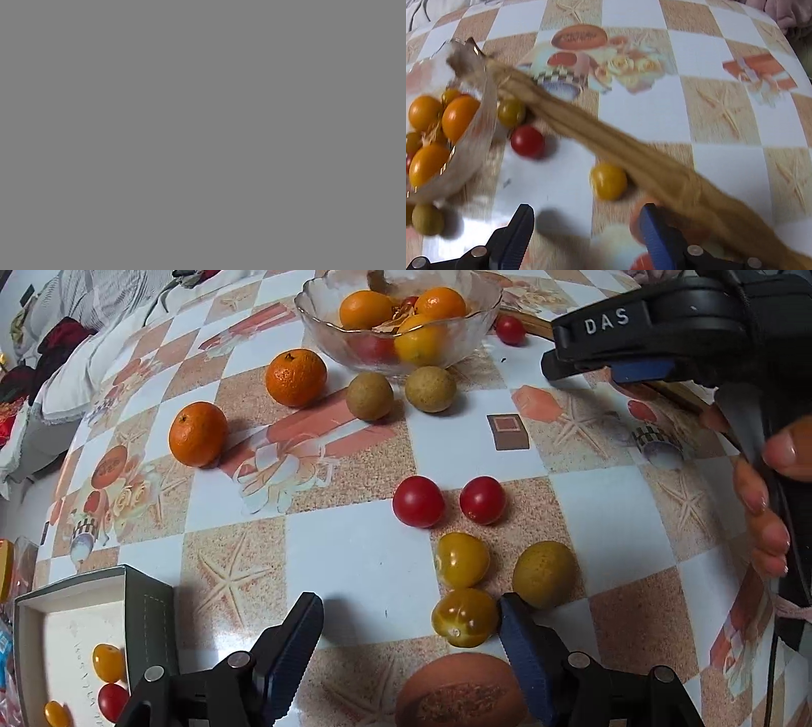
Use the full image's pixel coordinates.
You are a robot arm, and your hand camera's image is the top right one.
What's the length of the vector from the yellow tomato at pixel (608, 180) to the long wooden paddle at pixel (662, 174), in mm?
34
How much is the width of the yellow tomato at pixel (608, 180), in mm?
22
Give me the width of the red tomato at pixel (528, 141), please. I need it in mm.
23
